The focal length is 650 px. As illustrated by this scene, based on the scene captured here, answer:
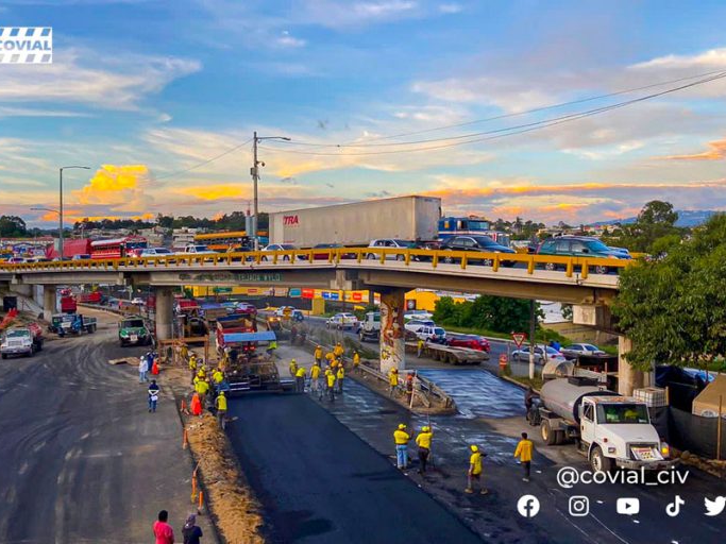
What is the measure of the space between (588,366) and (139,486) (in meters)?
19.8

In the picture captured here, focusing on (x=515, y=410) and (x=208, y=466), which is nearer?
(x=208, y=466)

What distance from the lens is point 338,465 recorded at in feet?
63.0

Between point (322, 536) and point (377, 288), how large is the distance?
77.1ft

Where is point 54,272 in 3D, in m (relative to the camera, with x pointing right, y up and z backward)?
(-29.27, -0.05, -61.22)

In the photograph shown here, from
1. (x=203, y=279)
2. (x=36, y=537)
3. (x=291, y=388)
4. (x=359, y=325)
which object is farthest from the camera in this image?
(x=359, y=325)

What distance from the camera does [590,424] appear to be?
1920cm

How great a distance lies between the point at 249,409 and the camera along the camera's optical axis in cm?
2704

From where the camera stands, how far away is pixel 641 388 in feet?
78.2

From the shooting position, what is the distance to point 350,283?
119 feet

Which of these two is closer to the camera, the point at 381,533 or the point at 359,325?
the point at 381,533

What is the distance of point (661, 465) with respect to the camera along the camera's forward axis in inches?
693

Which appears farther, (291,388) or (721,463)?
(291,388)

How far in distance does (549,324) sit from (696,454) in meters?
58.0

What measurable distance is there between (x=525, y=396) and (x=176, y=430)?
585 inches

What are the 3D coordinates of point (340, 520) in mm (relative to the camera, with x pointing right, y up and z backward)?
(-521, -5791, -15068)

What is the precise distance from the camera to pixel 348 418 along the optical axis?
25.7 metres

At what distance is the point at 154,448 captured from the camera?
68.7 feet

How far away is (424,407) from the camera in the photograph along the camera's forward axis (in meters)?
28.0

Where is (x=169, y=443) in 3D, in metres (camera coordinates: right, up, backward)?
(-6.48, -5.75, -21.60)

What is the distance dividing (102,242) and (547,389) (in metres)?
55.0

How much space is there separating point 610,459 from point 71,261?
170 ft

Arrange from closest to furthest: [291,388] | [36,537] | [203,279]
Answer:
[36,537]
[291,388]
[203,279]
